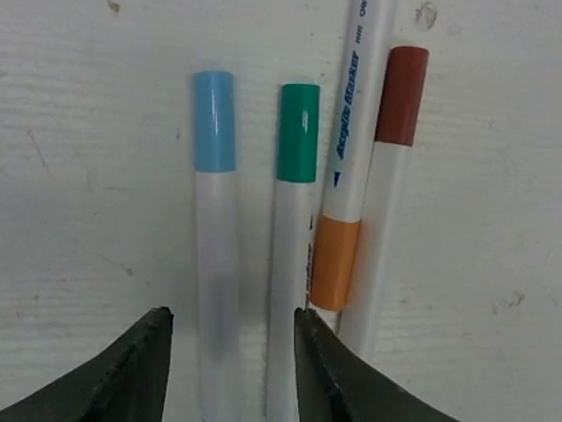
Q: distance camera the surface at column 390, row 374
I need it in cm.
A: 19.3 centimeters
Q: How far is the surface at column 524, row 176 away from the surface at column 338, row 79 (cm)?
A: 7.4 centimeters
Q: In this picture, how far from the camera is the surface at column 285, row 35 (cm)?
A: 17.0 centimeters
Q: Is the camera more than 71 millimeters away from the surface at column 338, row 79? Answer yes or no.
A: Yes
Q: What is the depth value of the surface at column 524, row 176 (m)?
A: 0.187 meters
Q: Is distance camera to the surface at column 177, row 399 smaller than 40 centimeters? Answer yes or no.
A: Yes
